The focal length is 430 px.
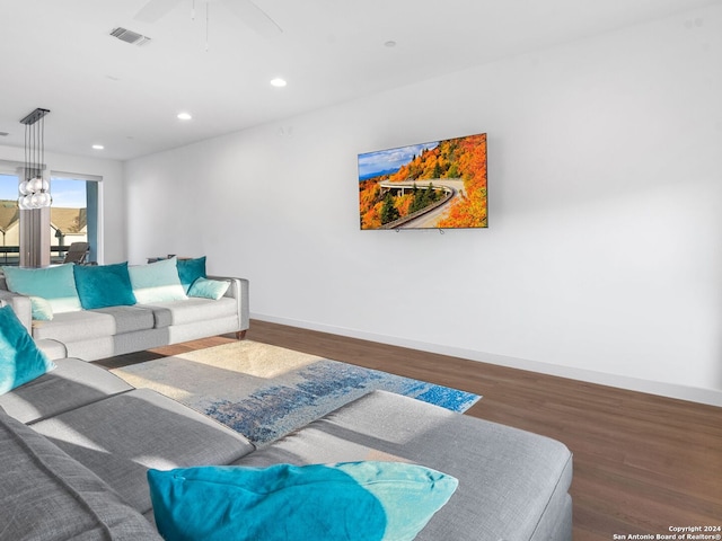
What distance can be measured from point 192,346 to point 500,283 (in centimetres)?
306

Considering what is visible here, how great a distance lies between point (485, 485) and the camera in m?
1.14

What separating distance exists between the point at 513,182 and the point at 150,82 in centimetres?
359

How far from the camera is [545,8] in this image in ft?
9.57

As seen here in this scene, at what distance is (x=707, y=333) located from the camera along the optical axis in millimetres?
2938

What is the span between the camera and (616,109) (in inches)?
127

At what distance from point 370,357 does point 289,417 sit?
149cm

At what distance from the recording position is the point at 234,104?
4.91 meters

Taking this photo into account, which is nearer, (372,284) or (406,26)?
(406,26)

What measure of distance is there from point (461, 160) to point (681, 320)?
6.71ft

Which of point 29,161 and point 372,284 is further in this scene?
point 29,161

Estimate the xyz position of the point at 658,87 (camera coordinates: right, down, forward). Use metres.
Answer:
(2.10, -1.30, 3.05)

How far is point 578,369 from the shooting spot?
344cm

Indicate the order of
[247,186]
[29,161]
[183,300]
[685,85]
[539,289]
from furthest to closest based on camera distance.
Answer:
[29,161], [247,186], [183,300], [539,289], [685,85]

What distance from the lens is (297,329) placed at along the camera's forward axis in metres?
5.27

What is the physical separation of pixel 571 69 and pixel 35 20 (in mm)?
3984

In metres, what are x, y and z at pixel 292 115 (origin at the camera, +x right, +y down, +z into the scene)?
(-0.84, -1.92, 5.34)

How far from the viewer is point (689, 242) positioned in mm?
2969

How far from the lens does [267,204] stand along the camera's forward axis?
5.73 metres

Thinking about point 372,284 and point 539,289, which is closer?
point 539,289

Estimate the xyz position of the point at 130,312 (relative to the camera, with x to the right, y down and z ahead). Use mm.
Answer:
(-2026, 371, 3787)

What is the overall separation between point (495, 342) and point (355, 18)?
2.85m

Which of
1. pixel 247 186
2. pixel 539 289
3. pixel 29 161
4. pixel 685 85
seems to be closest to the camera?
pixel 685 85
